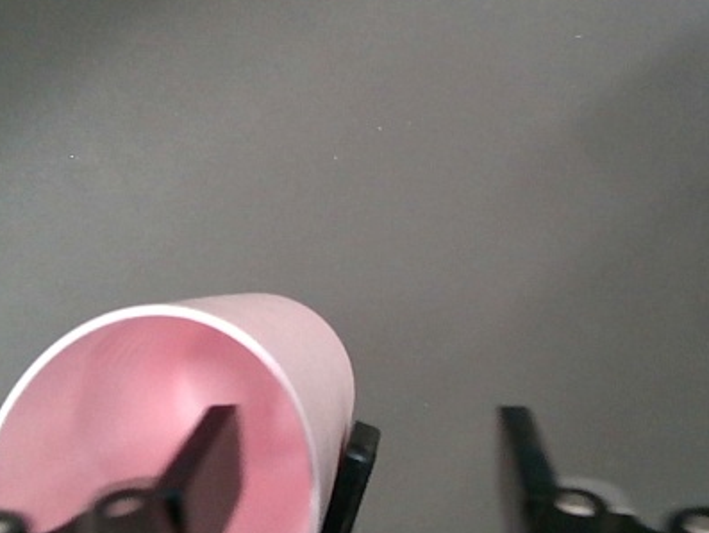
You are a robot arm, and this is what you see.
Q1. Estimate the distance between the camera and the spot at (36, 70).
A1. The spot at (36, 70) sits about 21.2 inches away.

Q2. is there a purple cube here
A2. nope

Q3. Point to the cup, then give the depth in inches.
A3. (127, 419), 8.5 inches

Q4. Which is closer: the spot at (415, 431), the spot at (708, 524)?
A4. The spot at (708, 524) sits closer.

